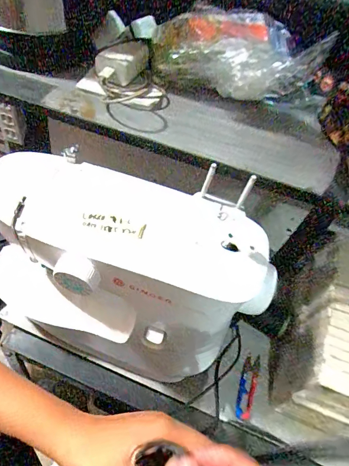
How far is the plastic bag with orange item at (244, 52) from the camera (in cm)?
42.5
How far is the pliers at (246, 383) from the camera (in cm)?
54.3
